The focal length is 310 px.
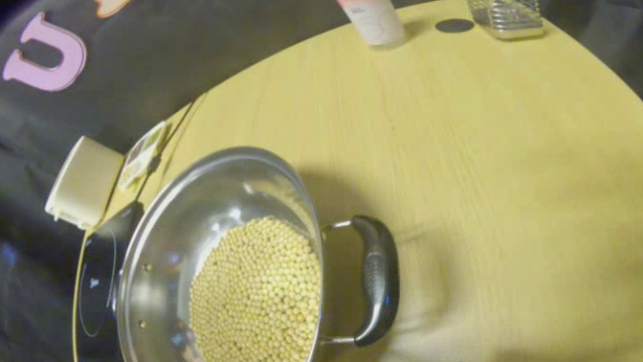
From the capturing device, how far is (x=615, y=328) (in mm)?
112

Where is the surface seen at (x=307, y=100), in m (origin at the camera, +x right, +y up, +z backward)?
(-0.022, 0.126, -0.408)

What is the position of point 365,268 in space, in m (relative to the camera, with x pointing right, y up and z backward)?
(0.023, -0.053, -0.157)

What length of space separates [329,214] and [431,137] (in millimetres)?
126

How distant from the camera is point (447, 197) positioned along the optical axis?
0.235 m

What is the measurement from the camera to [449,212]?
0.227m

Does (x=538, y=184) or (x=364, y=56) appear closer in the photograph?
(x=538, y=184)

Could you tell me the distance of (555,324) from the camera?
5.53 inches

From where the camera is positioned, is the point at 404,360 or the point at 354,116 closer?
the point at 404,360

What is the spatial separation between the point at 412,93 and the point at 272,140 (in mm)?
184

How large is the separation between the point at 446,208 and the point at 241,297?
8.45 inches

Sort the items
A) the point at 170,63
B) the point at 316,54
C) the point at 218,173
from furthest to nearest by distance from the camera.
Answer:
1. the point at 170,63
2. the point at 316,54
3. the point at 218,173

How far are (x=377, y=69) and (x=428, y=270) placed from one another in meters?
0.296

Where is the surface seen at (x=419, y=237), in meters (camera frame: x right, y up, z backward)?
(0.077, -0.049, -0.228)

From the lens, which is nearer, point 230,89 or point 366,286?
point 366,286

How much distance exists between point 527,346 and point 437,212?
0.137 metres

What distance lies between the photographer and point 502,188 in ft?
0.707

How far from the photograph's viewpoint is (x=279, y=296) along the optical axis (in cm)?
25.6

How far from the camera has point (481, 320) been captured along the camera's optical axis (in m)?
0.169

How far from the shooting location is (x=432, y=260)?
0.213 metres

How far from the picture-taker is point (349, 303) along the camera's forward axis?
0.222 metres

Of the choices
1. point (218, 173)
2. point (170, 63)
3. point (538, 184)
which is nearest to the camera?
point (538, 184)

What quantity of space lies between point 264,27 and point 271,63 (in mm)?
88
